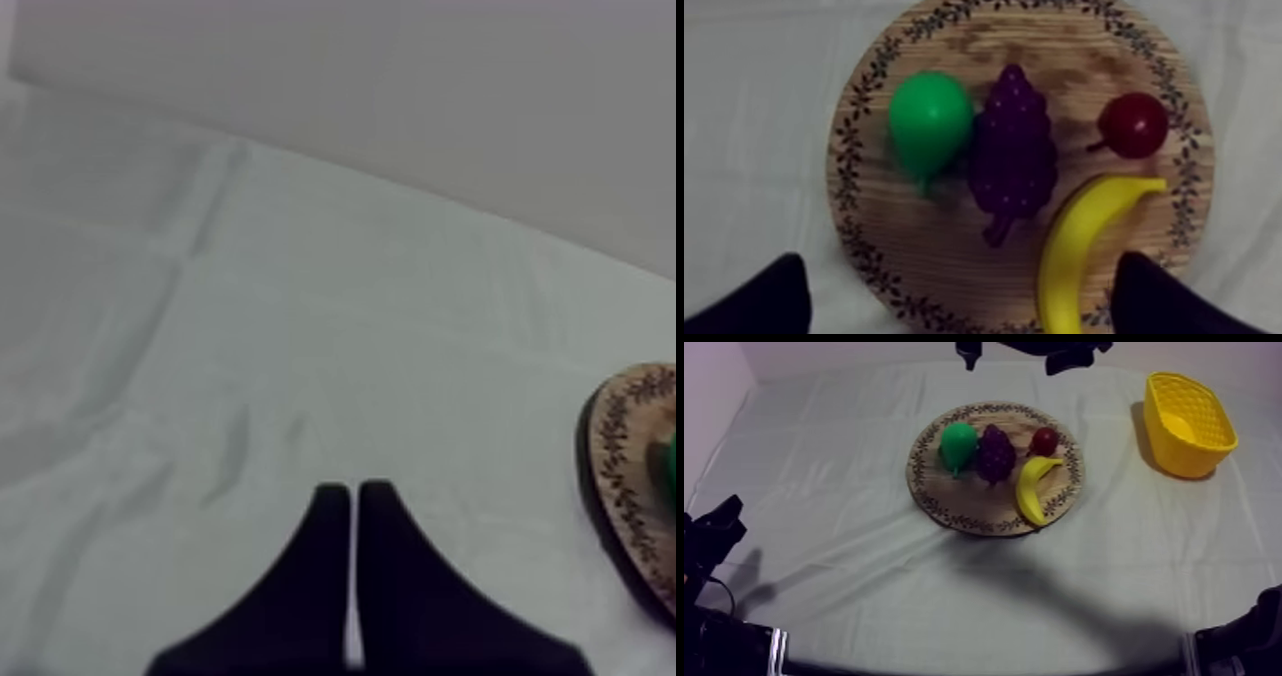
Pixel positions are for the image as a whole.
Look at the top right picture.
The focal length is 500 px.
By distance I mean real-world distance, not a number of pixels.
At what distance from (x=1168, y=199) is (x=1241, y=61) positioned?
137 mm

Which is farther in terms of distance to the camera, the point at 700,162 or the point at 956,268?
the point at 700,162

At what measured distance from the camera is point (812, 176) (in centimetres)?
40.4

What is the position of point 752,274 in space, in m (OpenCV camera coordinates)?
(-0.204, 0.096, 0.401)

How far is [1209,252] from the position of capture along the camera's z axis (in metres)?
0.35

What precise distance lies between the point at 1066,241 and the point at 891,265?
139mm

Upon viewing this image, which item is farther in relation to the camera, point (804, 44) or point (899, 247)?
point (804, 44)

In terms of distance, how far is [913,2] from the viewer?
16.18 inches

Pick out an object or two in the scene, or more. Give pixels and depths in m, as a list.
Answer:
- grapes (1012, 156): 0.337 m
- board (1048, 0): 0.383 m

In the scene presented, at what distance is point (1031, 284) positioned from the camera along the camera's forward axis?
36.3cm

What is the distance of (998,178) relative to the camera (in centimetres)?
33.6

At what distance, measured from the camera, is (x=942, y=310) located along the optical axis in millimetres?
368

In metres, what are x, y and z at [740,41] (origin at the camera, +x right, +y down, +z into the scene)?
(-0.235, -0.122, 0.432)

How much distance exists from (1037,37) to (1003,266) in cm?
18.1

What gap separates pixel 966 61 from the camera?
1.294 ft

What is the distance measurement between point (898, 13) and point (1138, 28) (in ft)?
0.66

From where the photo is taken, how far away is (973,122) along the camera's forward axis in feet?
1.17
